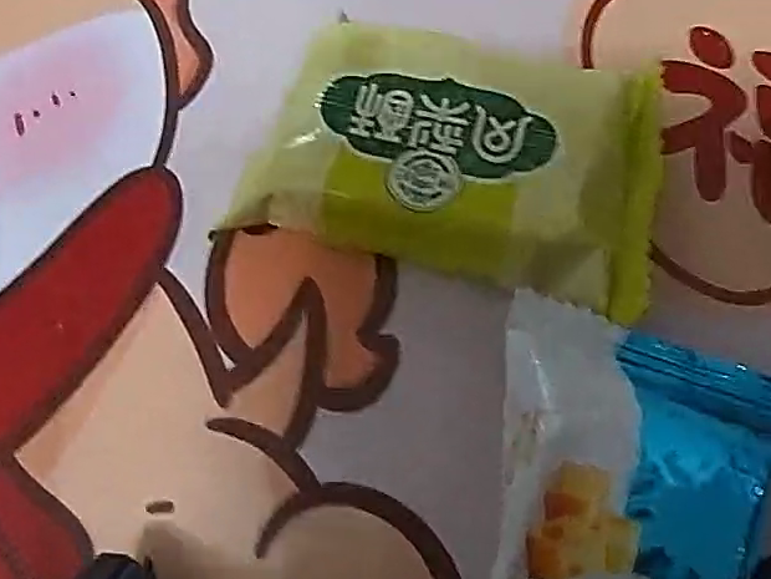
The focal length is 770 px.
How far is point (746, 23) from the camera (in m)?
0.14
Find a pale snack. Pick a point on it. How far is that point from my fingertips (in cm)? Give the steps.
Where the fingertips would meet: pixel (434, 554), depth ~ 13.1 cm
Pale snack: pixel (444, 153), depth ~ 11.7 cm
Ahead = object depth - fingertip depth = 11.7 - 13.1 = -1.4 cm
Right of the fingertips ~ 0.2 cm
Down from the fingertips ~ -6.6 cm
Straight-line distance = sqrt(ahead**2 + right**2 + down**2) = sqrt((-1.4)**2 + 0.2**2 + (-6.6)**2) = 6.7 cm
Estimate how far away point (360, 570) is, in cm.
11.6
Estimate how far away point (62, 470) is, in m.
0.12
